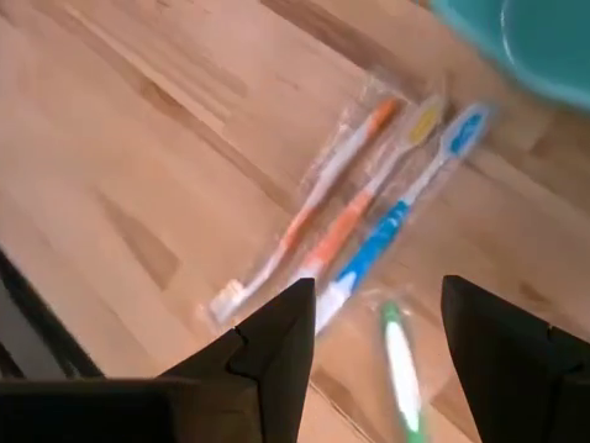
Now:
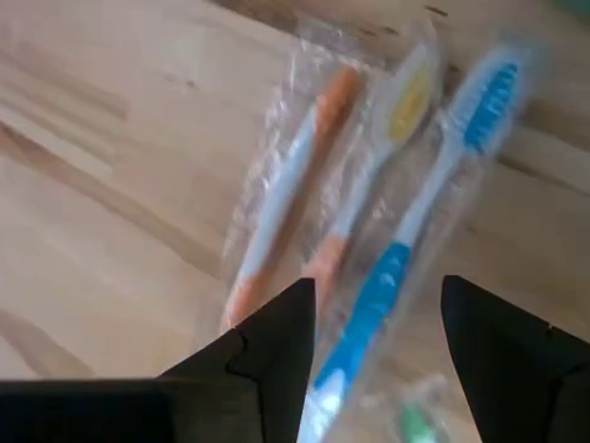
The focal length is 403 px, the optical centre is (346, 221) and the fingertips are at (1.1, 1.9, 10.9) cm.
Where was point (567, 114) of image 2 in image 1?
[507, 144]
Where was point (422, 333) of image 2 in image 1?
[404, 261]
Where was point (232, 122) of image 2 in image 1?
[318, 114]
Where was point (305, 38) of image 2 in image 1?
[374, 76]
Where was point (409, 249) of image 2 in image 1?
[408, 207]
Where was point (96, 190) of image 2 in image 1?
[210, 136]
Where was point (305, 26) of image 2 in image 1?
[375, 69]
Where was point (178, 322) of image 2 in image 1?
[253, 234]
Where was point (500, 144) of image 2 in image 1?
[467, 153]
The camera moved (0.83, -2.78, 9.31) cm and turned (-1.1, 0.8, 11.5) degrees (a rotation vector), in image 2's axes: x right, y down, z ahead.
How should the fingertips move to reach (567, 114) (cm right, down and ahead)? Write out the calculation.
Same point in image 1: (507, 144)
Lens distortion: small
Without the rotation = (507, 144) rotated by (1.1, -0.8, -11.5) degrees = (482, 106)
Disparity in x = 482 - 567 = -85 px
Pixels from centre = 482 - 346 = 136 px
Depth = (focal length * move right - pixels from centre * move ahead) / disparity = (403 * 0.83 - 136 * 9.31) / (-85) = (334.49 - 1266.16) / (-85) = -931.67 / (-85) = 11.0 cm
Right of the camera = (x - centre x) * depth / focal length = (567 - 346) * 11.0 / 403 = 6.0 cm
Down from the camera = (y - centre y) * depth / focal length = (114 - 221) * 11.0 / 403 = -2.9 cm
Offset = (right, down, depth) - fingertips = (6.0, -2.9, 11.0) - (1.1, 1.9, 10.9) = (4.9, -4.8, 0.1) cm
Between the fingers? no
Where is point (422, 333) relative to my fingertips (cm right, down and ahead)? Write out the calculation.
Same point in image 1: (404, 261)
Lens distortion: small
Without the rotation = (404, 261) rotated by (1.1, -0.8, -11.5) degrees = (404, 241)
Disparity in y = 241 - 333 = -92 px
Pixels from centre = 241 - 221 = 20 px
Depth = (focal length * move down - pixels from centre * move ahead) / disparity = (403 * (-2.78) - 20 * 9.31) / (-92) = (-1120.34 - 186.2) / (-92) = -1306.54 / (-92) = 14.2 cm
Right of the camera = (x - centre x) * depth / focal length = (422 - 346) * 14.2 / 403 = 2.7 cm
Down from the camera = (y - centre y) * depth / focal length = (333 - 221) * 14.2 / 403 = 3.9 cm
Offset = (right, down, depth) - fingertips = (2.7, 3.9, 14.2) - (1.1, 1.9, 10.9) = (1.6, 2.0, 3.3) cm
Between the fingers? no
